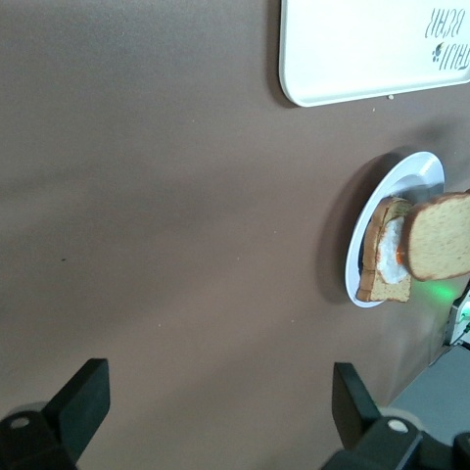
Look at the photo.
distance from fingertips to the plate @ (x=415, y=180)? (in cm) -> 43.4 cm.
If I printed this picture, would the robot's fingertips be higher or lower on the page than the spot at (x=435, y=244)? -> Lower.
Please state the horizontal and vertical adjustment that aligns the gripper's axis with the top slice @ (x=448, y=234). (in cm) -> 26.9 cm to the right; 4.0 cm up.
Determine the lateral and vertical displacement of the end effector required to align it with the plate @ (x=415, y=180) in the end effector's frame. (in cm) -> 23.5 cm to the right; 11.0 cm up.
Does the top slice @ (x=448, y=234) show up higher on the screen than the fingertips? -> Yes.
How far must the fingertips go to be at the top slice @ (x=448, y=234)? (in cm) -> 42.2 cm.
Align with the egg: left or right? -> Right.
